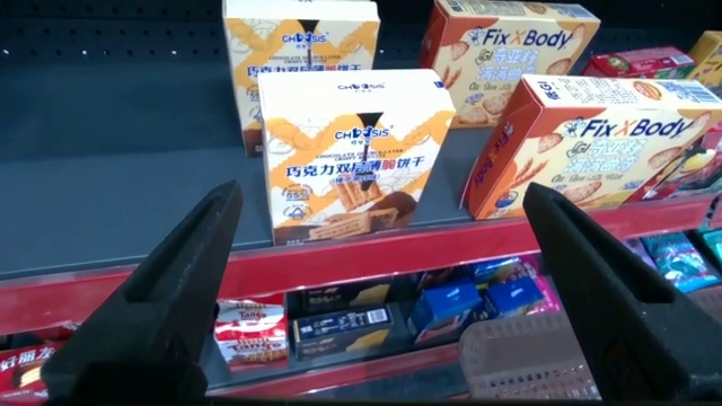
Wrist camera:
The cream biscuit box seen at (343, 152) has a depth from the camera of 234 millimetres.
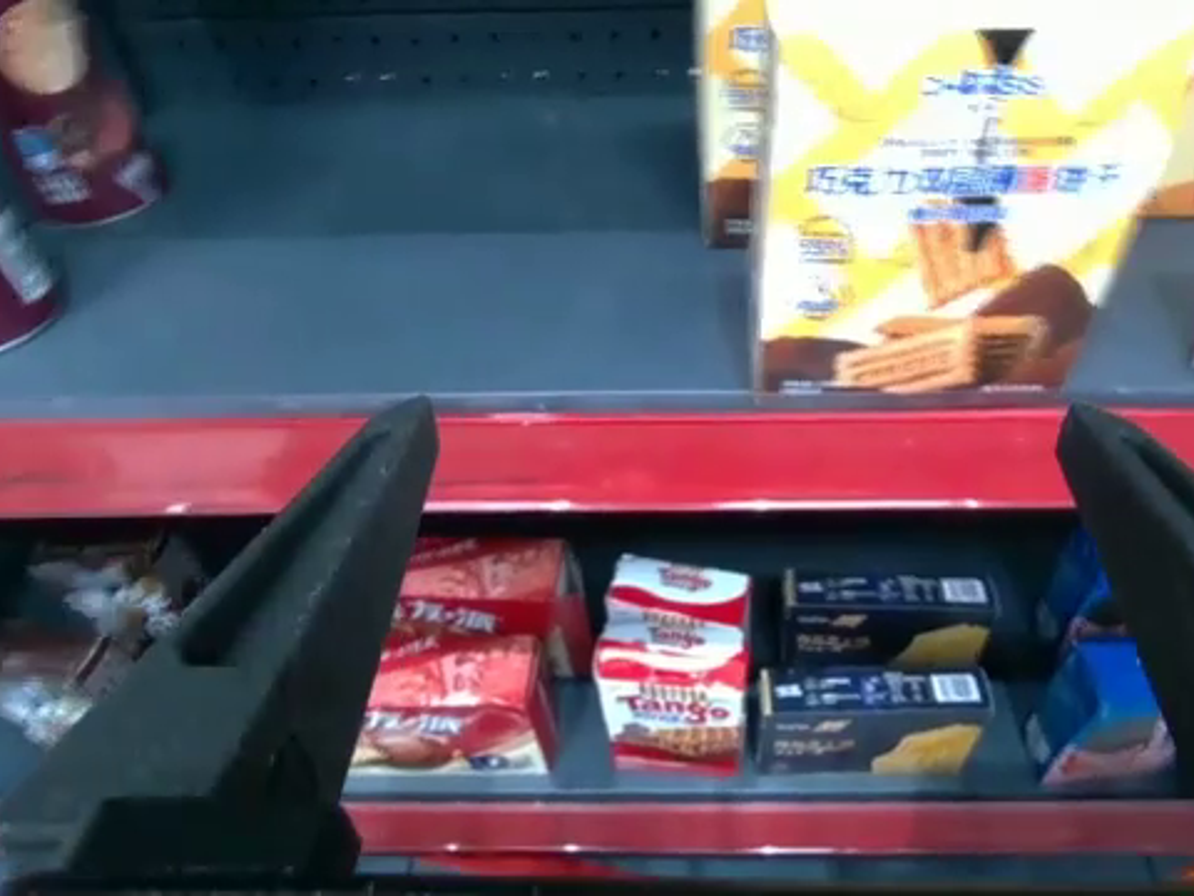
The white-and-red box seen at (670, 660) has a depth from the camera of 549 millimetres.
